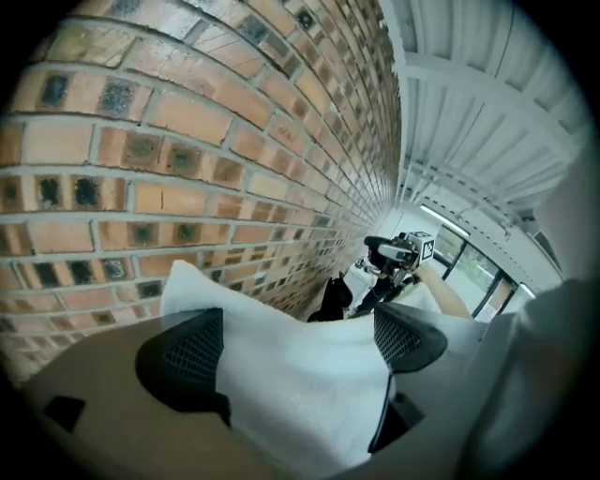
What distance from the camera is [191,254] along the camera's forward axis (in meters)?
0.244

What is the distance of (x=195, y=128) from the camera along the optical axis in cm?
14.5

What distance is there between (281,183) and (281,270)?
351 millimetres

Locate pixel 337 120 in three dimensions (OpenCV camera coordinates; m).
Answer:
(0.113, -0.340, 0.332)

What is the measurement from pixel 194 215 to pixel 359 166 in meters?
0.671

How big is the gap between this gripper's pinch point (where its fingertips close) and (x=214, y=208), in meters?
0.234

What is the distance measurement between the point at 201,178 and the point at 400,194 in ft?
12.234

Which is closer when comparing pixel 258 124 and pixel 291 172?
pixel 258 124

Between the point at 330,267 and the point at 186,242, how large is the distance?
1102 millimetres

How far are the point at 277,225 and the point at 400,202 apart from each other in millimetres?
3864

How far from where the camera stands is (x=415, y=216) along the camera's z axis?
9.902ft

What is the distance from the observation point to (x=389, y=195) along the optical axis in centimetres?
185.1

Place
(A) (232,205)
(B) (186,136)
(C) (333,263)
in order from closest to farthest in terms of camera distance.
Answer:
(B) (186,136)
(A) (232,205)
(C) (333,263)

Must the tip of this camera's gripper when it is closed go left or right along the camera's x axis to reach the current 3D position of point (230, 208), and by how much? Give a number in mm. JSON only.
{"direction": "left", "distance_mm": 142}

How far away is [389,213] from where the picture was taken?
11.161ft

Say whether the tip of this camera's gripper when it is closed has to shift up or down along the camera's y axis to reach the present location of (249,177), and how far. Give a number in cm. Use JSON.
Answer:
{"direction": "up", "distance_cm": 17.2}

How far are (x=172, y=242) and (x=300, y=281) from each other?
686 mm

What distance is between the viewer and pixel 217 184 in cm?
22.0

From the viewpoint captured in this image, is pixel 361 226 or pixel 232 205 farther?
pixel 361 226

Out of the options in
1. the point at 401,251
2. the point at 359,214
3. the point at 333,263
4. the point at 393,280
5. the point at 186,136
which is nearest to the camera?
the point at 186,136

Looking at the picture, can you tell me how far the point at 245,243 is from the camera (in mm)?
341

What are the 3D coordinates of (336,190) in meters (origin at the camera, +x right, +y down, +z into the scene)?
(0.155, -0.192, 0.547)

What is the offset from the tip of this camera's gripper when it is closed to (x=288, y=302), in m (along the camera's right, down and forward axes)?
(-0.068, 0.354, 0.735)

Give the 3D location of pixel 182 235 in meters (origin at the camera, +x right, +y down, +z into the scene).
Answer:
(-0.207, -0.004, 0.213)

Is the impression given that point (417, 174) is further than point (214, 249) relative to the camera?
Yes

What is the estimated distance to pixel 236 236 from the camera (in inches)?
12.22

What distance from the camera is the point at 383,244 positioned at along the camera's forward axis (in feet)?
0.982
